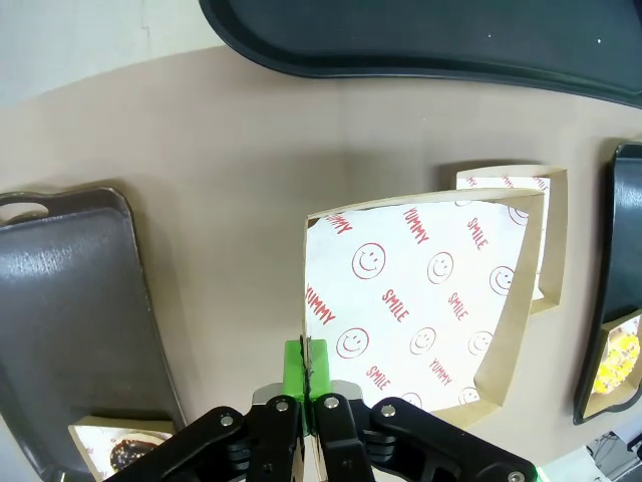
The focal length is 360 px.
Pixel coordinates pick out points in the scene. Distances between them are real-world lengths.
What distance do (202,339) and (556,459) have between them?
1.924ft

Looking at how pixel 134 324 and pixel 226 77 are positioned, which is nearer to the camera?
pixel 226 77

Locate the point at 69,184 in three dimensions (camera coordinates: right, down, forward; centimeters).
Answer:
(-22.5, -5.9, 27.9)

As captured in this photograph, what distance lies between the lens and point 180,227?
299 mm

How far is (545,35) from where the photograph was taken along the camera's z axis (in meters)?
0.279

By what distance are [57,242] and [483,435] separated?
53.6 centimetres

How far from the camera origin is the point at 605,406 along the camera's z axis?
1.243ft

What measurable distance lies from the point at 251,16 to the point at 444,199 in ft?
0.755

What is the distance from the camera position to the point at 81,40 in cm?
25.0

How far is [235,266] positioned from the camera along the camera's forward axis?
31.2cm

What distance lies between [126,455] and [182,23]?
0.432 m

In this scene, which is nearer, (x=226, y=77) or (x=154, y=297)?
(x=226, y=77)

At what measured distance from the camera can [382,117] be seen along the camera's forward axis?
0.295m

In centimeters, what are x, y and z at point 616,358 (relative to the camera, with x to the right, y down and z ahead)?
(40.9, 15.0, 35.4)

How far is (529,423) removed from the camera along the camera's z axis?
40.2cm

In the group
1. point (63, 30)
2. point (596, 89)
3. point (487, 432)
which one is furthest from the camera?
point (487, 432)

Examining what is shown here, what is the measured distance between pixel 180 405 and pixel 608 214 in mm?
520

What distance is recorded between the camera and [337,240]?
143mm

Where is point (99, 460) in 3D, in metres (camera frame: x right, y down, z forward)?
(-0.243, 0.240, 0.311)

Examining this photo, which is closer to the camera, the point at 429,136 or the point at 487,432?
the point at 429,136

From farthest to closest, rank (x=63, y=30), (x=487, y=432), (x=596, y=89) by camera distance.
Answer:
(x=487, y=432), (x=596, y=89), (x=63, y=30)

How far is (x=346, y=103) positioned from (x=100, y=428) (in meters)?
0.403

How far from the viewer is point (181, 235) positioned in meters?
0.301
